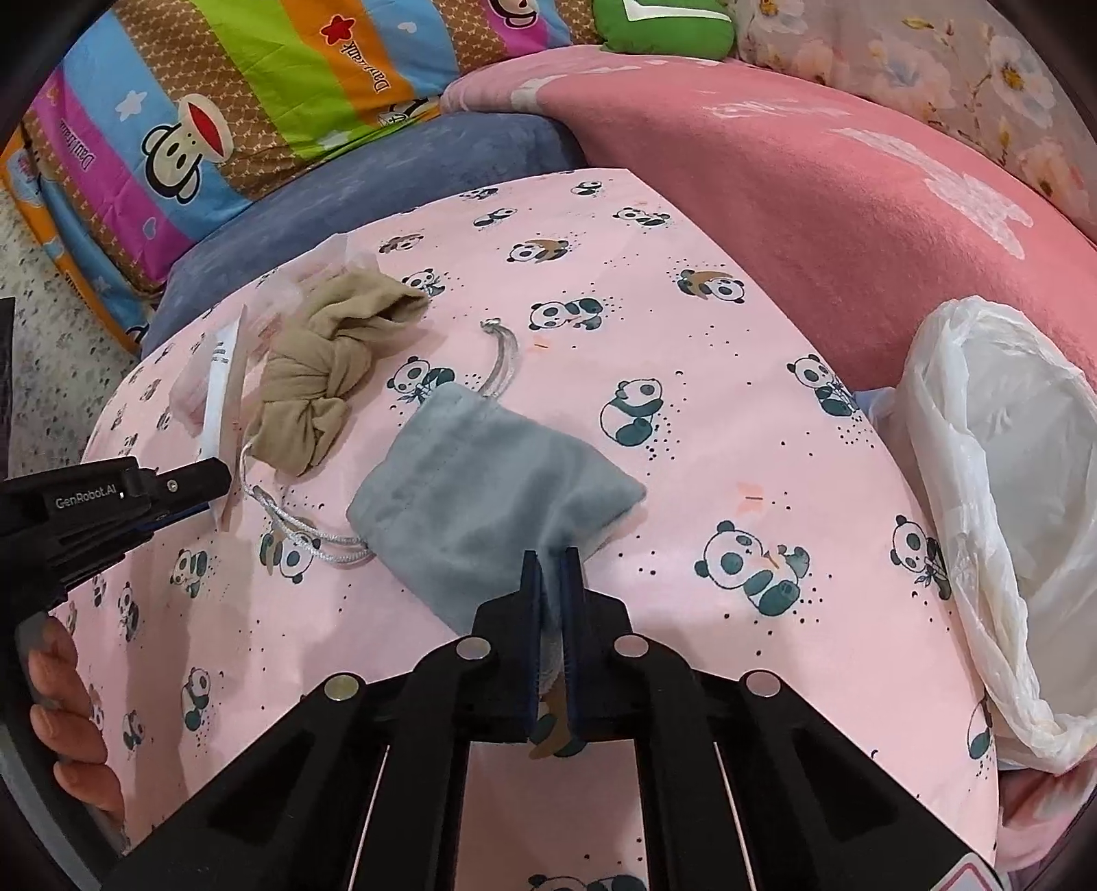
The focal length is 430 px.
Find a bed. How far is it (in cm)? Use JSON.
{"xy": [685, 425], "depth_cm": 14.9}
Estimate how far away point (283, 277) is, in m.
0.217
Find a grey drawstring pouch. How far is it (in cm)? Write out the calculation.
Location: (494, 480)
Edge pixels: (418, 598), (549, 428)
Size in pixels = √((549 - 418)² + (598 - 428)²) = 215 px
Real size ≈ 7.3 cm
Depth = focal length · real size / size in pixels = 430 · 7.3 / 215 = 14.6 cm
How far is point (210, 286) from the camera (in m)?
0.384
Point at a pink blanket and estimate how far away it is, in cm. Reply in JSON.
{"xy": [788, 205], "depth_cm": 27.6}
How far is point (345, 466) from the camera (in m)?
0.165
